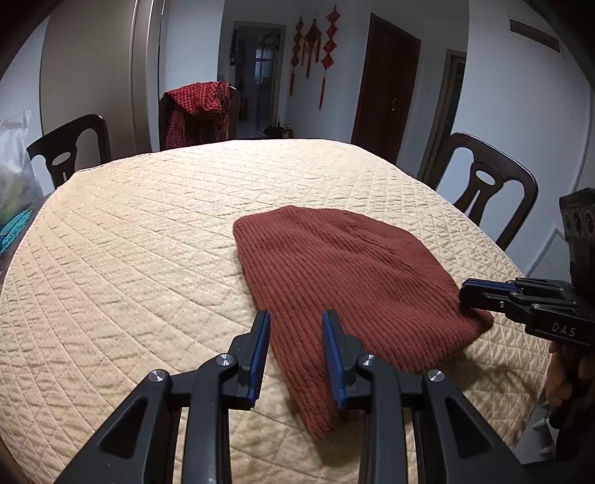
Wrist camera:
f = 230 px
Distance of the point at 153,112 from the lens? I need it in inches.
30.2
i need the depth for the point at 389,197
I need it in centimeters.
37.0
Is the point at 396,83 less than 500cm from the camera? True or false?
true
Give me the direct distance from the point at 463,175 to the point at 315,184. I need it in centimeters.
68.2
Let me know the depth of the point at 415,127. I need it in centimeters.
228.6
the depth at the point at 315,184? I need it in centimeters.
37.4
